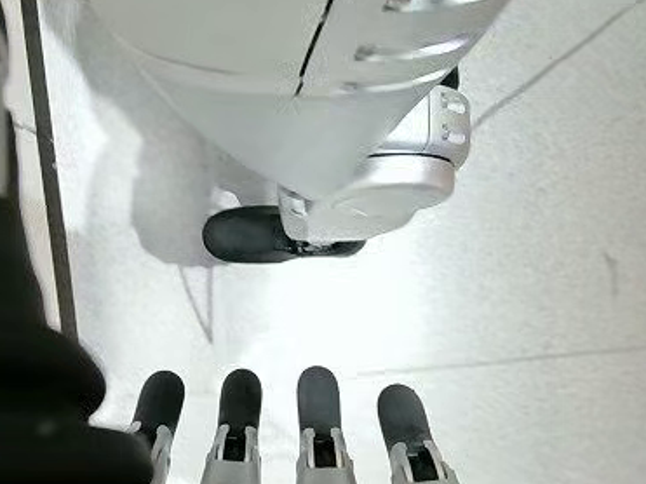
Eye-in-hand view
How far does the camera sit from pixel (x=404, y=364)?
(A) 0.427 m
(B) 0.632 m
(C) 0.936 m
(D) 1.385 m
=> B
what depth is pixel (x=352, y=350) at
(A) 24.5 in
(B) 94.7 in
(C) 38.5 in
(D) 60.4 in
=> A
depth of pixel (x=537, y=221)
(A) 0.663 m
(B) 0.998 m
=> A
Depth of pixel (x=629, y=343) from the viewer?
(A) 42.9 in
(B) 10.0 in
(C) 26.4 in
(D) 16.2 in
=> C
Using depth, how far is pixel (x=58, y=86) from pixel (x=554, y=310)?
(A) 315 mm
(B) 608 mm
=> B
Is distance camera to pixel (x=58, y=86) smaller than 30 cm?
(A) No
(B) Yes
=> A
